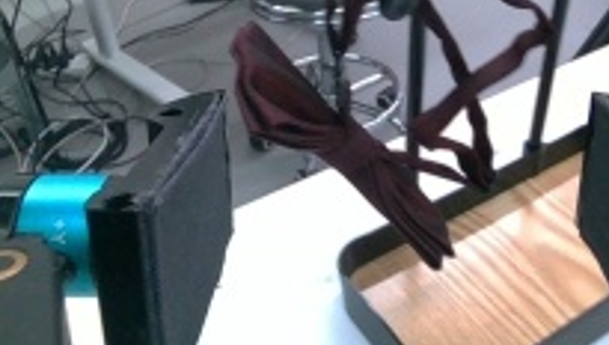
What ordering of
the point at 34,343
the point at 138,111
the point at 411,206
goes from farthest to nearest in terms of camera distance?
1. the point at 138,111
2. the point at 411,206
3. the point at 34,343

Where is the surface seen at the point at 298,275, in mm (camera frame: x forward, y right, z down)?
(362, -3, 55)

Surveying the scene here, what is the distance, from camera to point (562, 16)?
0.31 m

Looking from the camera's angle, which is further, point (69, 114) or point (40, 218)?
point (69, 114)

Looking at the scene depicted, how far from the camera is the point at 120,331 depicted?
7.6 centimetres

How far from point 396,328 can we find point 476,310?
0.04 metres

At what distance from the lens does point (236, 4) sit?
84.60 inches

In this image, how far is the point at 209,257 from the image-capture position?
0.305 feet

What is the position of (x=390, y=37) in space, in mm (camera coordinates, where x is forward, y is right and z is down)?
(1829, 250, -391)

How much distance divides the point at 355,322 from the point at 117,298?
0.871ft

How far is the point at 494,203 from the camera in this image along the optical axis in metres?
0.37

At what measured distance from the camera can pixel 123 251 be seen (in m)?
0.07

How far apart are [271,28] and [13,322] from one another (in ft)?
6.44

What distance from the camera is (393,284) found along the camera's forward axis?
337mm

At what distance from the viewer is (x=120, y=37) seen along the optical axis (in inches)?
80.67

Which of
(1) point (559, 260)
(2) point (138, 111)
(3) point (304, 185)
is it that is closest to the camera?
(1) point (559, 260)

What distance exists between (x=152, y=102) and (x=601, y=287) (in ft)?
4.94

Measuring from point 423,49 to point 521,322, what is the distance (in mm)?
140

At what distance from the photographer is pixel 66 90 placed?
5.866 feet

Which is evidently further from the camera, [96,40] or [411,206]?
[96,40]

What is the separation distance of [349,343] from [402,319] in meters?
0.03

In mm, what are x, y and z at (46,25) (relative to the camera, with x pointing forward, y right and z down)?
(2144, -850, -488)
